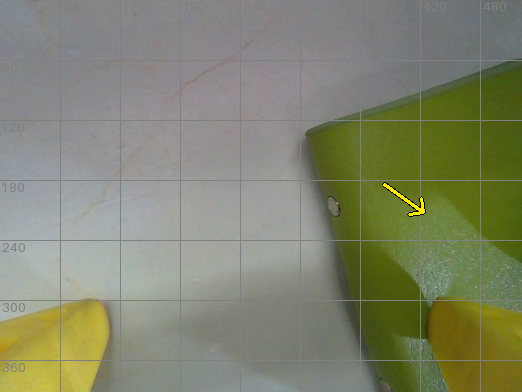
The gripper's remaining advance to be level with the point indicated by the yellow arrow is 8 mm.
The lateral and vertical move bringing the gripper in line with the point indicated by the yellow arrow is 43 mm to the right and 30 mm up.
